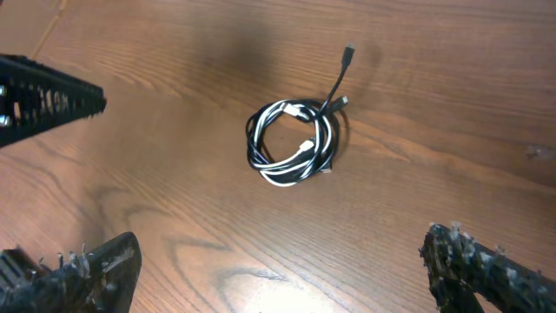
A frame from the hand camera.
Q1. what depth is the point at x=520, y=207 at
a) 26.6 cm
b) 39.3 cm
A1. a

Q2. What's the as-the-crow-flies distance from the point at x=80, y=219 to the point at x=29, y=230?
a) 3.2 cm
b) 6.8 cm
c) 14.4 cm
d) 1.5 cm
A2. c

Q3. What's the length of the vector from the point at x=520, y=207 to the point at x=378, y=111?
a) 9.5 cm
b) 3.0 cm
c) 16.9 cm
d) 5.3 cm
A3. c

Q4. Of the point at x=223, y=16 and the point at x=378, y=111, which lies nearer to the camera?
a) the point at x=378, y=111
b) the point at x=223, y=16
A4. a

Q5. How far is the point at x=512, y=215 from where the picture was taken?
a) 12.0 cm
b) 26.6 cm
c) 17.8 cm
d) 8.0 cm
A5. b

